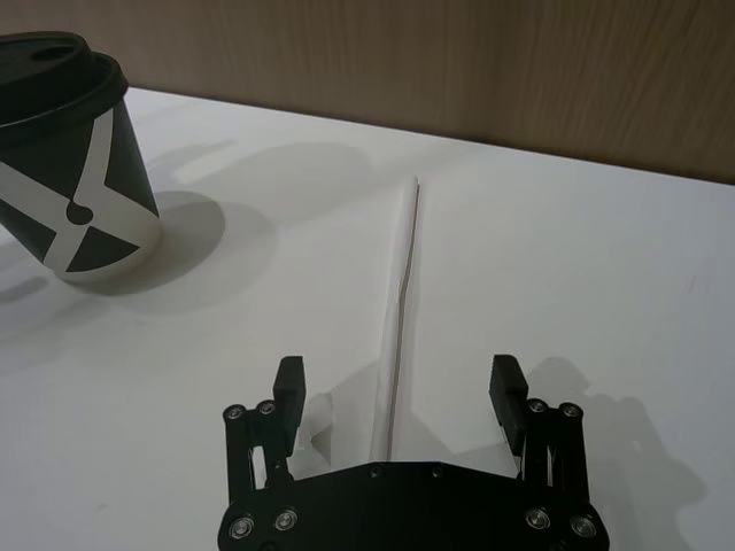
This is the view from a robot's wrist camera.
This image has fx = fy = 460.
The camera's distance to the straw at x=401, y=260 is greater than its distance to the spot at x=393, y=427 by seven centimetres.
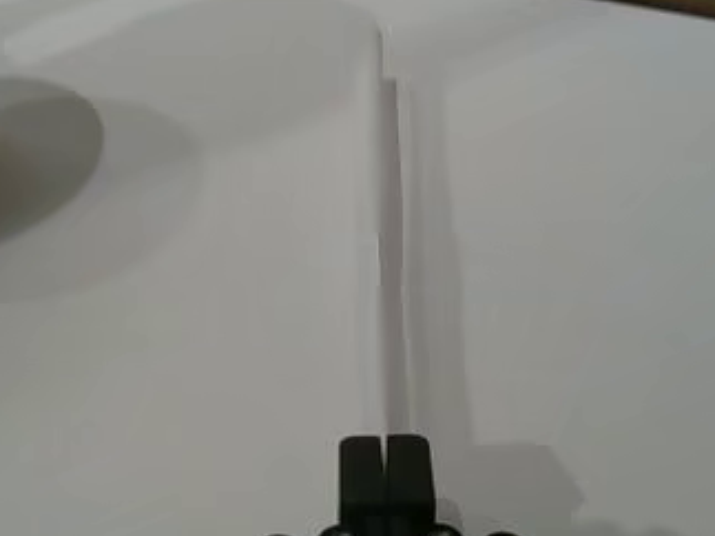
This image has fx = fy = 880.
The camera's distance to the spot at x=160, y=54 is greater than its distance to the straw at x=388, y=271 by nine centimetres.
